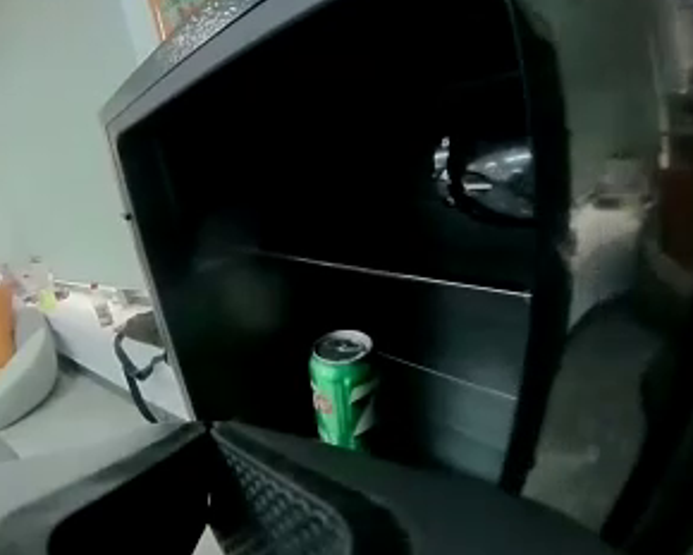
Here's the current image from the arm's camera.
Say how far pixel [56, 49] is from pixel [156, 266]. Give it in centimetres.
around 136.4 cm
Looking at this photo, what's the depth of the can at [342, 383], in centimetres?
around 32.6 cm
Depth reading at pixel [156, 266], in centimetres?
around 32.1 cm
How far away does pixel [252, 34] sit from the point where this was shot, in centimetres?
around 13.1 cm
